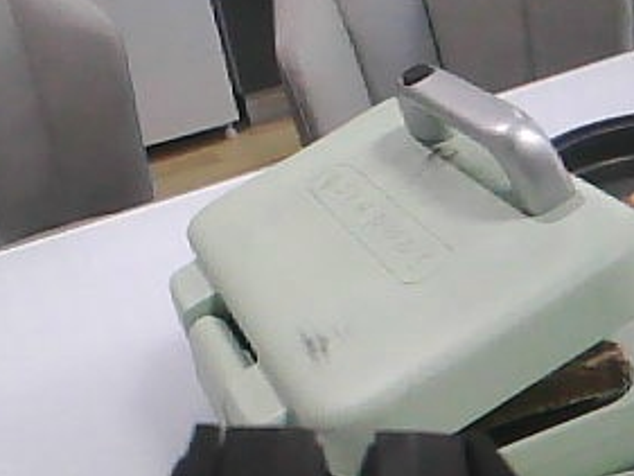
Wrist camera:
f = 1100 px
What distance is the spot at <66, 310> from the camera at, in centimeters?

Roughly 79.6 cm

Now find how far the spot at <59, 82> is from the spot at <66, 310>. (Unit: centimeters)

Roughly 99.8 cm

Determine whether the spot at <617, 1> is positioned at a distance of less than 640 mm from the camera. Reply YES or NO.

NO

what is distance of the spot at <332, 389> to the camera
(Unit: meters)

Roughly 0.439 m

